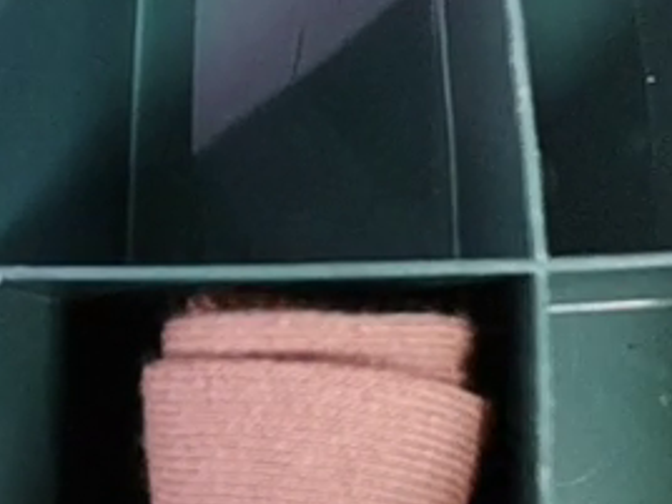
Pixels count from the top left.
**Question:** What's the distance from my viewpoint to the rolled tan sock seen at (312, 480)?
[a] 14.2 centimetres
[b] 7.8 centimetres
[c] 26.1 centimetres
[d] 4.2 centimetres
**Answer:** b

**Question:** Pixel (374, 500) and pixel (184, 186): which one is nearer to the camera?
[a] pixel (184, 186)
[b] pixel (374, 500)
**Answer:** b

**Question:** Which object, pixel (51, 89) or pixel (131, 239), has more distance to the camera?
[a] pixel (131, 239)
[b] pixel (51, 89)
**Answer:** a

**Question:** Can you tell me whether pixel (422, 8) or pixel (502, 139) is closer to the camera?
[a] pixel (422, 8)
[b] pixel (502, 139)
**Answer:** b

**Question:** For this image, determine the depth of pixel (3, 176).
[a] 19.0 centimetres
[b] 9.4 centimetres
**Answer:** b

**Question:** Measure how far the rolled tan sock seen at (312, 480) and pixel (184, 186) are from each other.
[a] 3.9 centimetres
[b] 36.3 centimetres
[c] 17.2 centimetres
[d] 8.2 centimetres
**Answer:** d

